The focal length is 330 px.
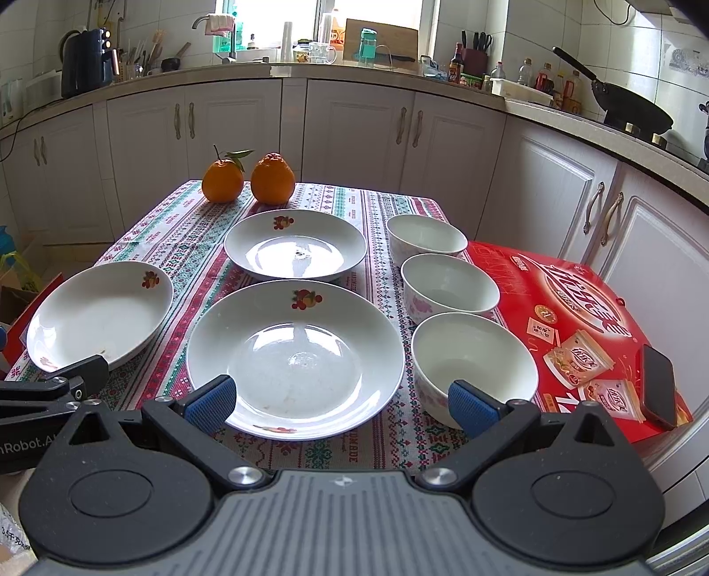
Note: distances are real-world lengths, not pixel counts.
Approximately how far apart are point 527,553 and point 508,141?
4.330ft

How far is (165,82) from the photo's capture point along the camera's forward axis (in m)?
0.86

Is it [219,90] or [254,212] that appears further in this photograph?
[219,90]

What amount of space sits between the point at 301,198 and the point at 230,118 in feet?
2.29

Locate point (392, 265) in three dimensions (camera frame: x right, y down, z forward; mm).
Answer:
(67, -52, 442)

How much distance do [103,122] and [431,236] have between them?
135.0 centimetres

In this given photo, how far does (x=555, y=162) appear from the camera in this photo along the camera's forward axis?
2.482 feet

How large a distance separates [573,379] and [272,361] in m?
0.34

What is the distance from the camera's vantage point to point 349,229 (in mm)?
449

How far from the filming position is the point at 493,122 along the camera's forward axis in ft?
3.34

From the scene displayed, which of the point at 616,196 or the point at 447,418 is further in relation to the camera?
the point at 616,196

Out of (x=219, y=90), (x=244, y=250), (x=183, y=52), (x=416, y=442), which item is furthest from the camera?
(x=183, y=52)

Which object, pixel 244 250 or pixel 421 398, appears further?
pixel 244 250

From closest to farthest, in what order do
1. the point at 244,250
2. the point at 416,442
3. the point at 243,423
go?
the point at 243,423 → the point at 416,442 → the point at 244,250

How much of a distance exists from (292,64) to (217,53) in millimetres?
642

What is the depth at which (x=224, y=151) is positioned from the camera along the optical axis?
107.9 centimetres

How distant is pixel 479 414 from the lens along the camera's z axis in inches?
3.92

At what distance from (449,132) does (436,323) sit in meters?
1.06

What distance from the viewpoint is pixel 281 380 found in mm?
266

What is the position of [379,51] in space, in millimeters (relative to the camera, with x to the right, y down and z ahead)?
(165, -1142, 1168)

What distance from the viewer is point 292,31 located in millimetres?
1119

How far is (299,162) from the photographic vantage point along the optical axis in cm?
113.3

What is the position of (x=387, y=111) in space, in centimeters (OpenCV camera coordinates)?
(15.6, -67.9, 101.7)
